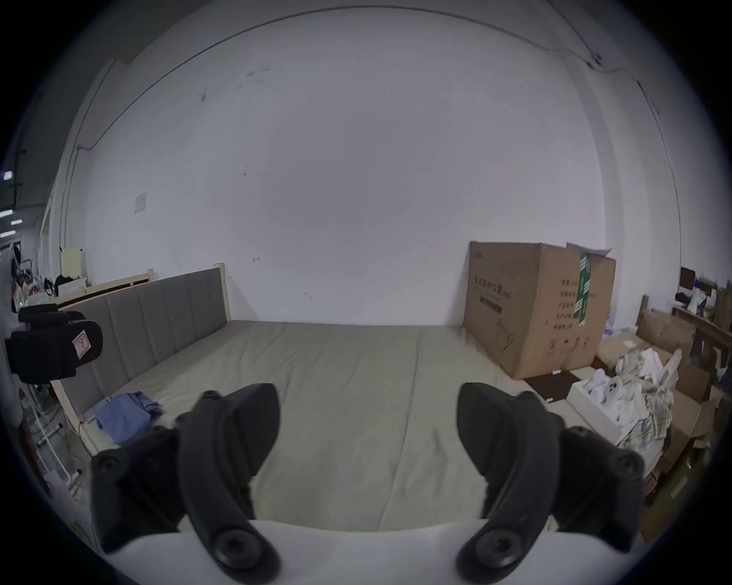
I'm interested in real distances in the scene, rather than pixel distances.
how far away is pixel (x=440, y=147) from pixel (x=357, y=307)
About 1.06 metres
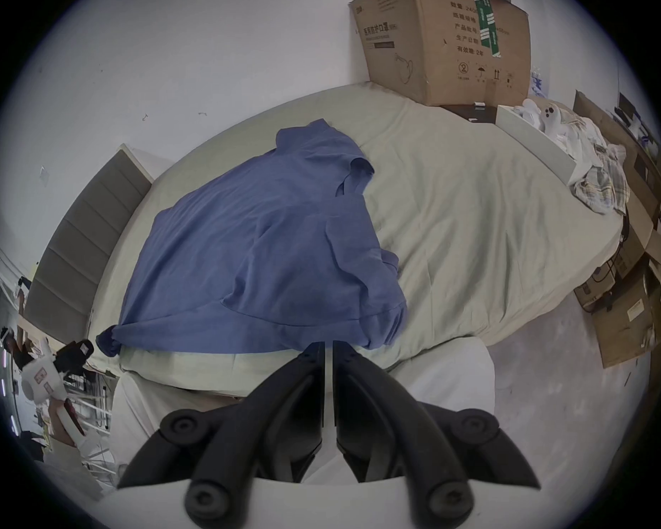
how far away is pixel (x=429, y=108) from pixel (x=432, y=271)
About 0.56 metres
